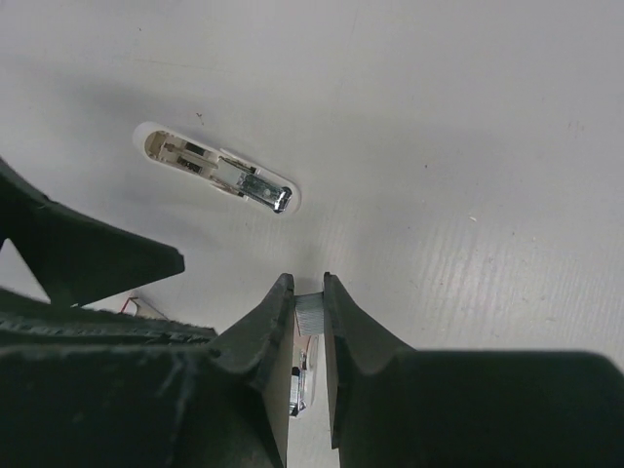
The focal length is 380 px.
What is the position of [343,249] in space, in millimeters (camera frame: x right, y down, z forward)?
(21, 9, 265)

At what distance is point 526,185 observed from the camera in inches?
9.33

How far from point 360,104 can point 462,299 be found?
0.147 metres

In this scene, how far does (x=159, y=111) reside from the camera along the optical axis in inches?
11.47

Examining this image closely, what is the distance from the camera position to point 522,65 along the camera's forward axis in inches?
9.23

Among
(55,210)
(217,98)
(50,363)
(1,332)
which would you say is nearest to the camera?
(50,363)

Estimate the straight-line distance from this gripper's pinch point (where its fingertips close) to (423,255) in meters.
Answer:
0.128

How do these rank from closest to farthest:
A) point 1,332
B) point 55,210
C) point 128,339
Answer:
point 1,332
point 128,339
point 55,210

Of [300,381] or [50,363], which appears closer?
[50,363]

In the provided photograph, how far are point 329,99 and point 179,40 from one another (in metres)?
0.126

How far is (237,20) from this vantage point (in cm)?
27.4

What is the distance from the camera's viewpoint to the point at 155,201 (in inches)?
11.64

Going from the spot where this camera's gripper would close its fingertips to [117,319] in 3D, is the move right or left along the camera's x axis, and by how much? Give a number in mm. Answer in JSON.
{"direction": "left", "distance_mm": 75}

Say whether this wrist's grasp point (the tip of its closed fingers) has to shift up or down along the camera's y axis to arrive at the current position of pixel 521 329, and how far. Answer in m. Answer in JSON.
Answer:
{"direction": "down", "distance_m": 0.042}

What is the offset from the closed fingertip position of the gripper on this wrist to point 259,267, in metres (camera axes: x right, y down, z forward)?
(-0.038, 0.005, 0.130)

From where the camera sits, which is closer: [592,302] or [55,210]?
[55,210]

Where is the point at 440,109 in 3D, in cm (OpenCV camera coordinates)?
(8.3, -8.3, 24.6)

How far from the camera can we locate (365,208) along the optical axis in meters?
0.260

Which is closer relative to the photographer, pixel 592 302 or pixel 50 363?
pixel 50 363

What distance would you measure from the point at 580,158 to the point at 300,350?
0.725 ft

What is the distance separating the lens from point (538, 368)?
33 millimetres

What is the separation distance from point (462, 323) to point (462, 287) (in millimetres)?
24

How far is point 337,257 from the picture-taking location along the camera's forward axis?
0.872ft

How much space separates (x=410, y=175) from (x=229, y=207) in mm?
132

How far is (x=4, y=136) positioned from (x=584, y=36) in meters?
0.444

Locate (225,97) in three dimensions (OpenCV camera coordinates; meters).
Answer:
(-0.065, -0.102, 0.279)

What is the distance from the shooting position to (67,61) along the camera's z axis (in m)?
0.308
